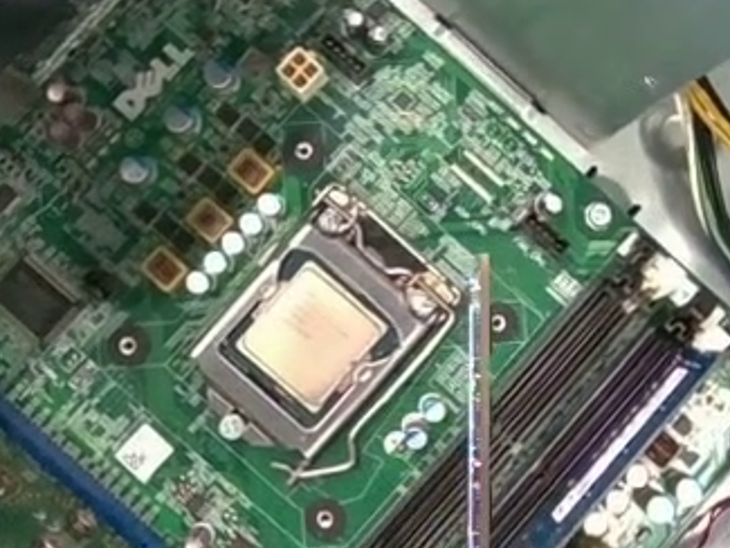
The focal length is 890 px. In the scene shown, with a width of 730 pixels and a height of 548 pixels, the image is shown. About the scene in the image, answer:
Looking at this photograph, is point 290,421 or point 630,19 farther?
point 290,421

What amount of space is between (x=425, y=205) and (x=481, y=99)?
0.035 metres

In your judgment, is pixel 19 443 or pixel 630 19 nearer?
pixel 630 19

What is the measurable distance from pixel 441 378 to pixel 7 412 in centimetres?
12.2

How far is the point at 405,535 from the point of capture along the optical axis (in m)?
0.252

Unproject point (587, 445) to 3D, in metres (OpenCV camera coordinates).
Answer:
(0.063, 0.049, 0.250)

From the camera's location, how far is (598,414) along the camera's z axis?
0.820ft

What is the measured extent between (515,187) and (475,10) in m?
0.052

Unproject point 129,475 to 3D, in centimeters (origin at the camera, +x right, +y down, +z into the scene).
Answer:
(-6.7, 5.8, 26.0)

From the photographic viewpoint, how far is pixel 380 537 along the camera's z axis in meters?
0.253

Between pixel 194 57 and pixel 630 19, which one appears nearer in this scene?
pixel 630 19

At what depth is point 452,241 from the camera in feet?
0.853

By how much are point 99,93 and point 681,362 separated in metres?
0.183

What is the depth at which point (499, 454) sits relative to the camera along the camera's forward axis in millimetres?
252

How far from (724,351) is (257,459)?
0.140m

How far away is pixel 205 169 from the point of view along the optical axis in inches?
10.29

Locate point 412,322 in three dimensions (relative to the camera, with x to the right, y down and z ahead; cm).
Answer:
(1.4, 1.4, 25.5)

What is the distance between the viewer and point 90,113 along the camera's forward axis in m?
0.260

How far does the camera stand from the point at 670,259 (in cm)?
24.6

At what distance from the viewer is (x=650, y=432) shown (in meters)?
0.240
